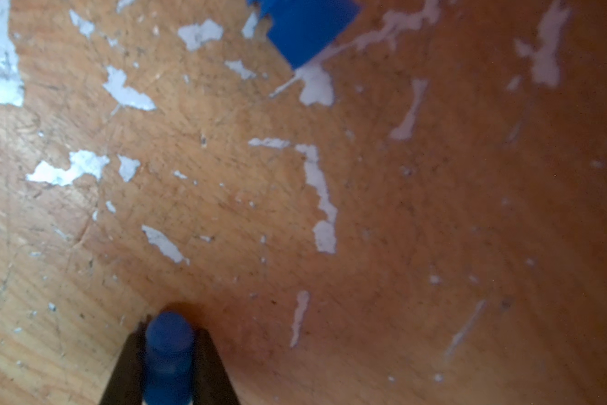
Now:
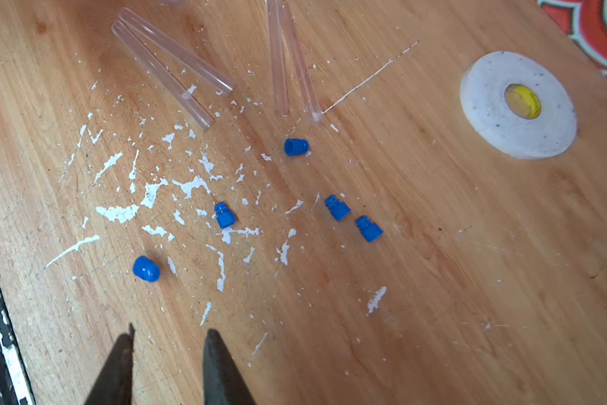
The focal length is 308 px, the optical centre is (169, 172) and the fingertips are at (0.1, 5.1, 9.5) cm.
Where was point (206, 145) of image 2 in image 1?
out of view
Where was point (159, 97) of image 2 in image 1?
out of view
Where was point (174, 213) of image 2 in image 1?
[108, 84]
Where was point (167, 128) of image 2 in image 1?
out of view
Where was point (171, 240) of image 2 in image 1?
[132, 175]
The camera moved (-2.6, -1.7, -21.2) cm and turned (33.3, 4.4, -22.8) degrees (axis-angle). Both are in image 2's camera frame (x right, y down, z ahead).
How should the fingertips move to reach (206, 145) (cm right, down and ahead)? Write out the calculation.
In image 1: out of view, so can't triangulate
Estimated depth ≈ 31.1 cm
Right of the camera ≈ 3.7 cm
Down from the camera ≈ -2.5 cm
From the fingertips = (right, down, depth) − fingertips = (3.7, -2.5, 31.1) − (0.1, 5.1, 9.5) = (3.6, -7.6, 21.6) cm
Between the fingers? no
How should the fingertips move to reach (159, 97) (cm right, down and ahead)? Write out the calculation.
In image 1: out of view, so can't triangulate
Estimated depth ≈ 32.2 cm
Right of the camera ≈ -1.1 cm
Down from the camera ≈ -7.3 cm
From the fingertips = (right, down, depth) − fingertips = (-1.1, -7.3, 32.2) − (0.1, 5.1, 9.5) = (-1.2, -12.4, 22.7) cm
Between the fingers? no
